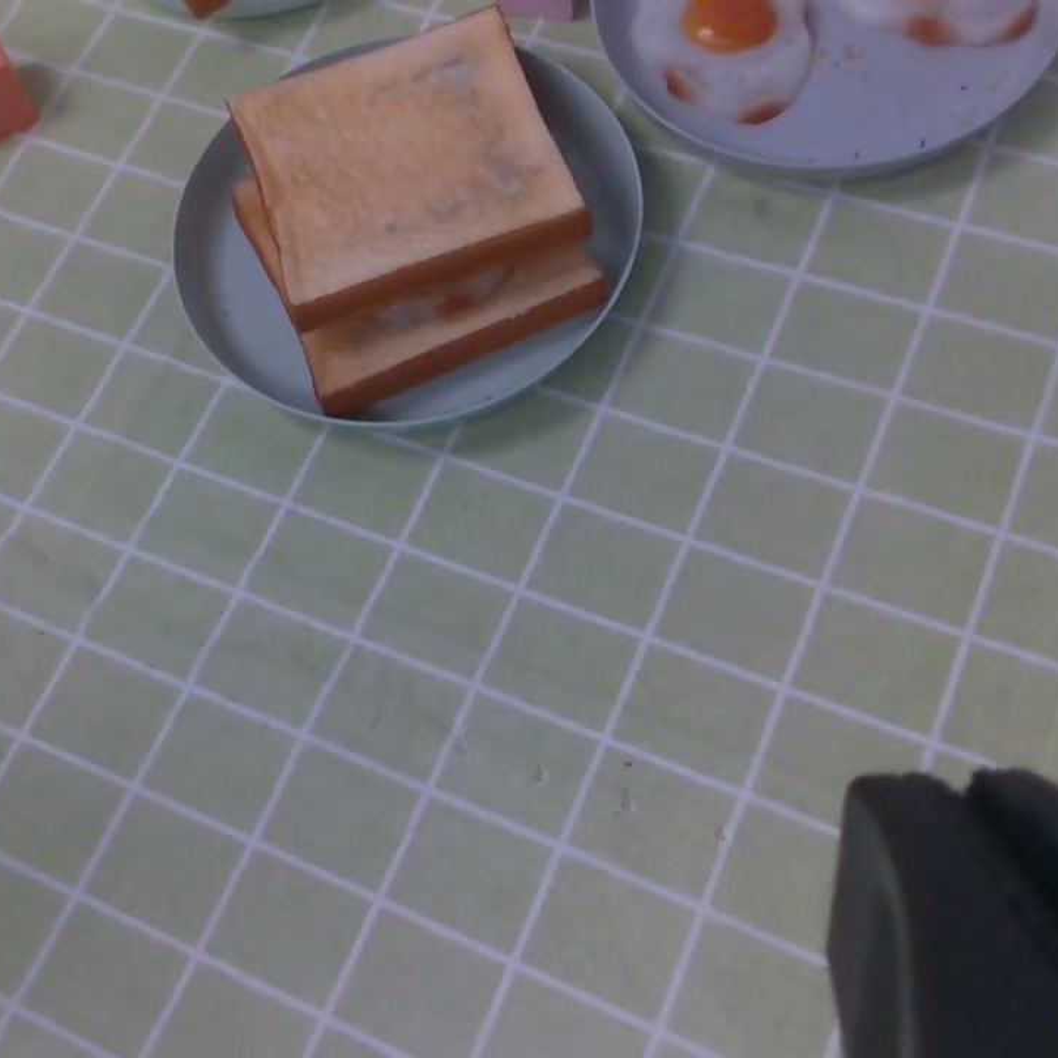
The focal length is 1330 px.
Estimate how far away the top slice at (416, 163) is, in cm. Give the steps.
Real span ≈ 10.9 cm
Edges: (268, 215), (543, 120)
Span in the image = sqrt((543 - 268)^2 + (215 - 120)^2) = 291 px
Depth = focal length * real span / span in the image = 1330 * 10.9 / 291 = 49.8 cm
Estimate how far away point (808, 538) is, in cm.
46.7
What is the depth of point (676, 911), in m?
0.42
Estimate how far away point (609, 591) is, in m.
0.47
